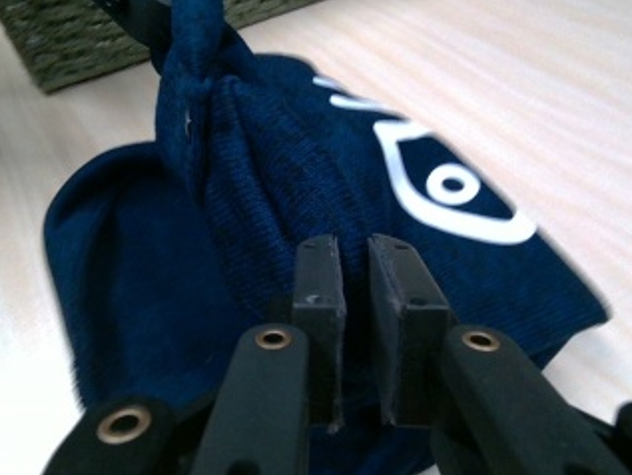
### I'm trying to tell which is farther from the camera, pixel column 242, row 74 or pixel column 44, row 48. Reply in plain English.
Measured from the camera, the farther of pixel column 242, row 74 and pixel column 44, row 48 is pixel column 44, row 48.

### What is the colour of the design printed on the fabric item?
White

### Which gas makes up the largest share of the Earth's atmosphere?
Nitrogen

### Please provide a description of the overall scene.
A dark blue fabric item with a printed design lies bunched up on a pale, wood-patterned surface. The black jaws of a gripper extend over it from the bottom of the view, and part of a woven object is visible at the upper left.

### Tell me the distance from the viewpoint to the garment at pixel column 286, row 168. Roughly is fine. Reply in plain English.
In this image, the depth of the garment at pixel column 286, row 168 is roughly 116mm.

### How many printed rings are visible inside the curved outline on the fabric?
There is one printed ring inside the curved outline.

